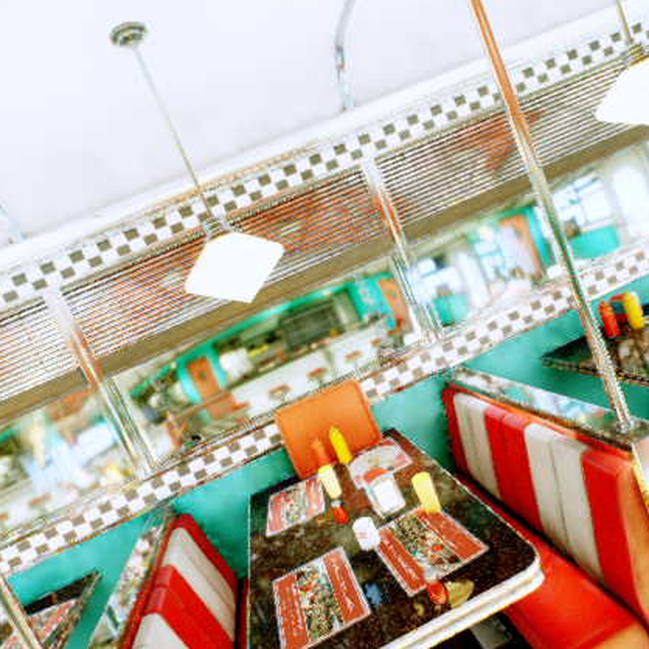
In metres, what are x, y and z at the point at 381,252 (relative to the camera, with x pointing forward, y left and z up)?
(3.11, -0.36, 0.44)

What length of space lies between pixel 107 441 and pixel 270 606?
1.60 metres

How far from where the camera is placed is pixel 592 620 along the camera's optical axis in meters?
1.75

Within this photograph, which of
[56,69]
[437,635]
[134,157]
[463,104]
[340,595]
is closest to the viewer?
[437,635]

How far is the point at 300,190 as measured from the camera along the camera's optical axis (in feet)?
9.91

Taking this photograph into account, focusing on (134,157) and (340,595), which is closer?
(340,595)

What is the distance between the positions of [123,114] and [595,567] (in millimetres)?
2941

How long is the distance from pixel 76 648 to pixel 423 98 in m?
3.92

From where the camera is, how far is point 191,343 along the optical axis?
3.03m

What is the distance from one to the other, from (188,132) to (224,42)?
0.60m

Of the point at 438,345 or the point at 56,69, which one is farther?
the point at 438,345

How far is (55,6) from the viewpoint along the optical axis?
1651mm

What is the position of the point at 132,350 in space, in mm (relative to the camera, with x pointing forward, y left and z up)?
(2912, 1117, -156)

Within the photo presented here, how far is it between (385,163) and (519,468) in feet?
6.43

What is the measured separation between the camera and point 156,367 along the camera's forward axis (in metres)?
3.00

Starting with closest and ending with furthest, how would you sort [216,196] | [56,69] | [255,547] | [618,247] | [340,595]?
1. [340,595]
2. [56,69]
3. [255,547]
4. [216,196]
5. [618,247]

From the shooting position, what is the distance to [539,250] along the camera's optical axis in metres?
3.33

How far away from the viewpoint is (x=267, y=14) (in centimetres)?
223

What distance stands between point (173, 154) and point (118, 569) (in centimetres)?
247

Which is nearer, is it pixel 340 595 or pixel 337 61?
pixel 340 595

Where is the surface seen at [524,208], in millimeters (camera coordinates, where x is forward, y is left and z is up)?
(3306, -1324, 759)

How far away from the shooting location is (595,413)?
188 centimetres

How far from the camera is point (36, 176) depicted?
2.62m
